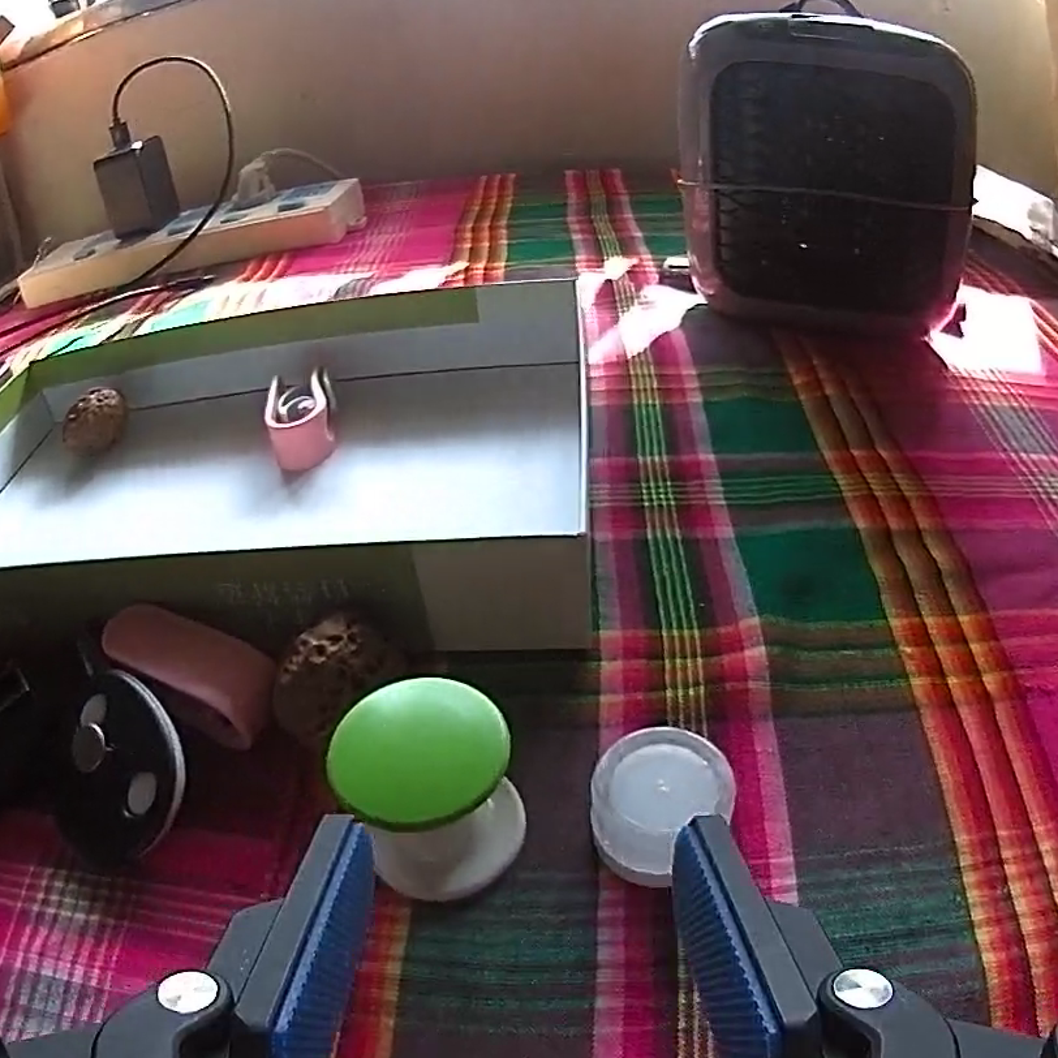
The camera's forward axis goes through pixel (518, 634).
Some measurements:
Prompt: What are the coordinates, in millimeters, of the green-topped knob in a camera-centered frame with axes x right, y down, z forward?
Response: (-18, 22, 141)

